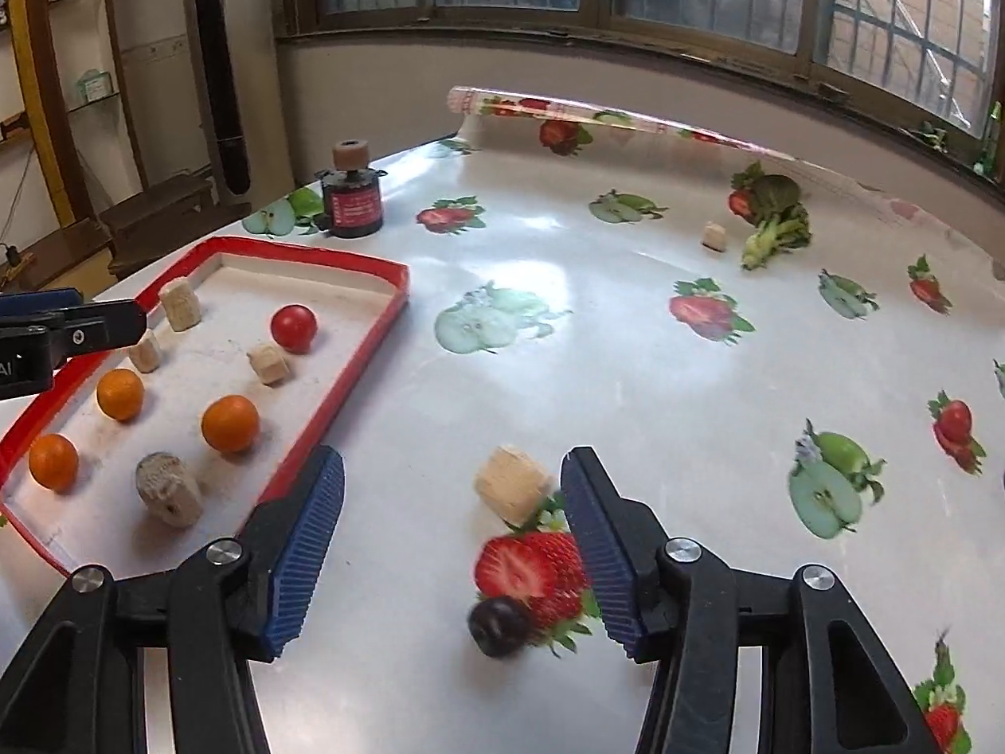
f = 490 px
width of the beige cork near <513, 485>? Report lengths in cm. 3.4
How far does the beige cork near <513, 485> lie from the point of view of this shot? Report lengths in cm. 22.0
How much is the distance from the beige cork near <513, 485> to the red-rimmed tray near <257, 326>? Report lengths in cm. 23.2
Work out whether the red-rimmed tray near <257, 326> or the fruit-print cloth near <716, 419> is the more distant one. red-rimmed tray
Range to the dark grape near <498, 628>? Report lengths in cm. 17.0
